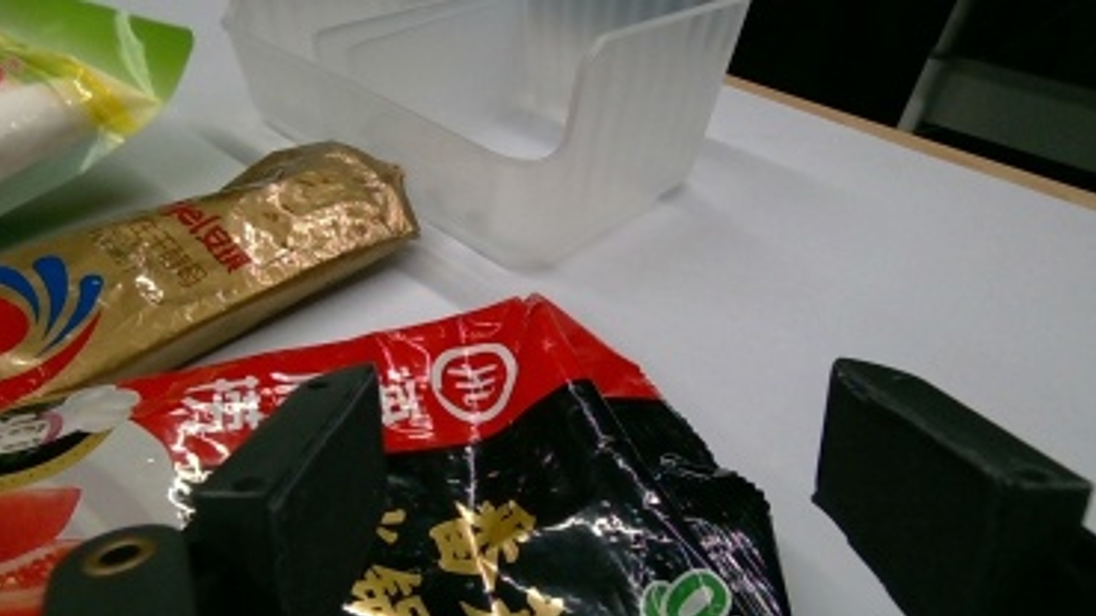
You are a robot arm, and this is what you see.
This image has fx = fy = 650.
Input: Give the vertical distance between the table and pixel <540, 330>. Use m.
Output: 0.033m
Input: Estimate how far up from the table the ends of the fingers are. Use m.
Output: 0.077m
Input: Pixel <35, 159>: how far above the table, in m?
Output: 0.043m
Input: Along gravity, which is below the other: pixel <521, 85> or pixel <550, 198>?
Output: pixel <521, 85>
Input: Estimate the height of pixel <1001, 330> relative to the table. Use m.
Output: 0.000m
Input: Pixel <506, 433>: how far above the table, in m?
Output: 0.026m
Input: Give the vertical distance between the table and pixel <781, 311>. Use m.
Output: 0.000m
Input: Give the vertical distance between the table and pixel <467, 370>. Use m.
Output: 0.027m
